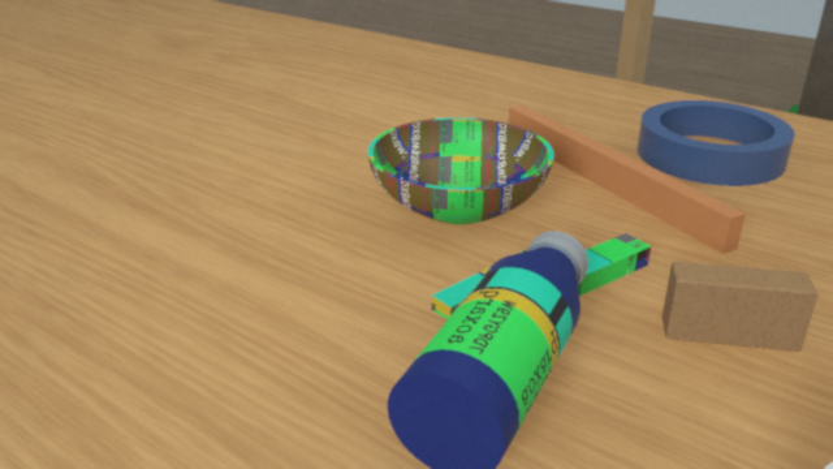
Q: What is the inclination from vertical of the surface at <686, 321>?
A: ~0 deg
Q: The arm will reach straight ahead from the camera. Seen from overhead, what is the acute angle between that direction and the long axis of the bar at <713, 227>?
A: ~29 deg
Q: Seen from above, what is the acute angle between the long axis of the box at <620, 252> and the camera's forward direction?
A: ~55 deg
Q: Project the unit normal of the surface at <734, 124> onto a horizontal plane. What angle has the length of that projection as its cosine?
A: ~0 deg
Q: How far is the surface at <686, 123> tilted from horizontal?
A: ~90 deg
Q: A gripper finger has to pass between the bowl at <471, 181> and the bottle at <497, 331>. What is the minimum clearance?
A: ~0.043 metres
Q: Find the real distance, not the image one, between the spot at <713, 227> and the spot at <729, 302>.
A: ~0.095 metres
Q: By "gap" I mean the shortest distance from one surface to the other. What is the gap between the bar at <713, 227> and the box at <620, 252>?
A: ~0.046 metres
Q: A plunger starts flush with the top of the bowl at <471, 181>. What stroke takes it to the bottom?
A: ~0.038 metres
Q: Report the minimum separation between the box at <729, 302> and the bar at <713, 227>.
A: ~0.069 metres
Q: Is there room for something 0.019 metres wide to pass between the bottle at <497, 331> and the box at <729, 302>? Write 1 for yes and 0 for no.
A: 1
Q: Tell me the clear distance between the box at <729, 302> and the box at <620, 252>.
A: ~0.035 metres
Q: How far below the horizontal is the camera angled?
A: ~29 deg
